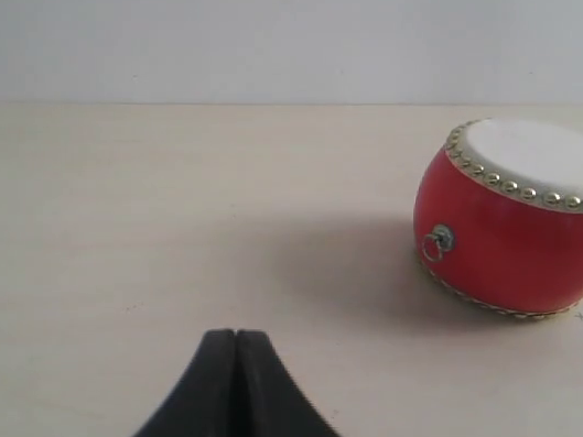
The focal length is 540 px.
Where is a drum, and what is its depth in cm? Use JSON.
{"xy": [503, 224], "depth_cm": 32.6}
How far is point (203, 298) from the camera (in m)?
0.374
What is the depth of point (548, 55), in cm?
67.0
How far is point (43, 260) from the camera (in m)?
0.401
